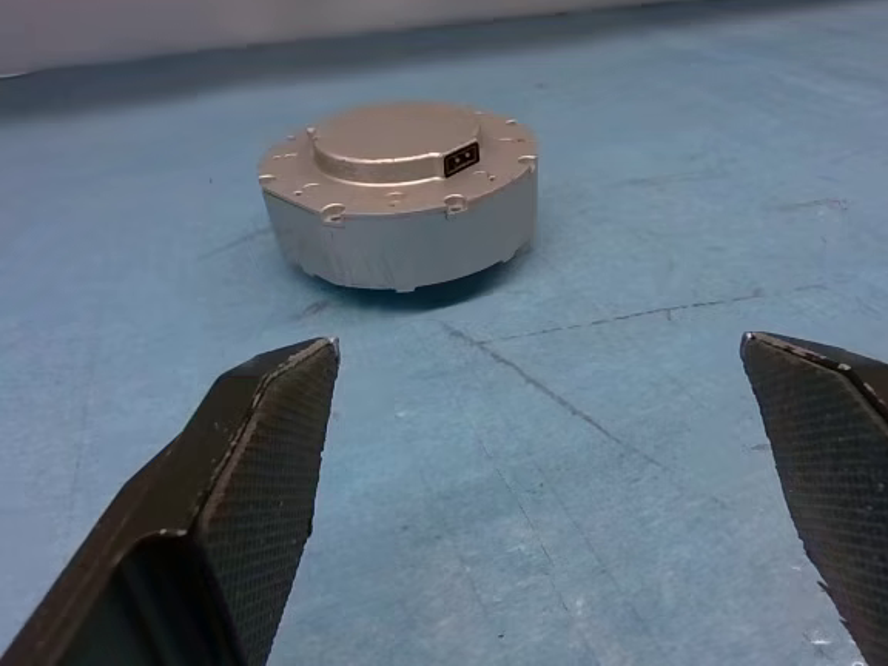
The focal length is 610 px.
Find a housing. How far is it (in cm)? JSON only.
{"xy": [398, 215], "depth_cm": 18.9}
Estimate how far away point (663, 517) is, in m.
0.136
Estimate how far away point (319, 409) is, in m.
0.098
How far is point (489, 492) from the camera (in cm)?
14.4
